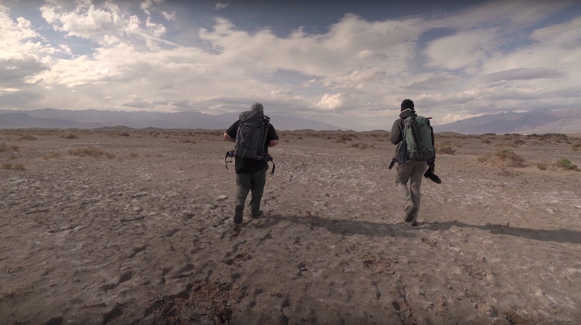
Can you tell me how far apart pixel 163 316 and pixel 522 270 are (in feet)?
15.5

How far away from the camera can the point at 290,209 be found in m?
6.74

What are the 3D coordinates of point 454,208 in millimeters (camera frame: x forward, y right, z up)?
(6996, 4128, -1149)

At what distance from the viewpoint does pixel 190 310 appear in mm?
3113

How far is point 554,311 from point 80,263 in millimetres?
6000

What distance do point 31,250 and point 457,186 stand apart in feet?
36.1

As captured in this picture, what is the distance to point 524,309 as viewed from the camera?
10.4ft

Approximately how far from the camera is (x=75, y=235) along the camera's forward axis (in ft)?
16.0

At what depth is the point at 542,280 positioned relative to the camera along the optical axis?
367cm

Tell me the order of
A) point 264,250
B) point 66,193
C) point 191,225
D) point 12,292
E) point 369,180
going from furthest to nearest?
point 369,180, point 66,193, point 191,225, point 264,250, point 12,292

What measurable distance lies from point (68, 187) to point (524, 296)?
1064 cm

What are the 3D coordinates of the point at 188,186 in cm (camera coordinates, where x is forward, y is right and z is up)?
(892, -326, -78)

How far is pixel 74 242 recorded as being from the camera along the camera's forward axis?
15.1ft

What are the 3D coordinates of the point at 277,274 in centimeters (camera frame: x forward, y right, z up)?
(386, -18, -155)

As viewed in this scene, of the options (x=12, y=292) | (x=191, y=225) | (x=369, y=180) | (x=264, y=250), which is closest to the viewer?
(x=12, y=292)

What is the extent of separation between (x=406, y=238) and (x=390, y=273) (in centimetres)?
140

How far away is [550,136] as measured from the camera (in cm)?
4725

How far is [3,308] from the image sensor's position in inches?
116

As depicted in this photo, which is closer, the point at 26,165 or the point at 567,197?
the point at 567,197

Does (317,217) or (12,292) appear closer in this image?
(12,292)

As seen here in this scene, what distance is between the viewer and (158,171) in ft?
38.2

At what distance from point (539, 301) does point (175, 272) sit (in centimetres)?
454

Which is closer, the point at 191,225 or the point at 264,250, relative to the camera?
the point at 264,250
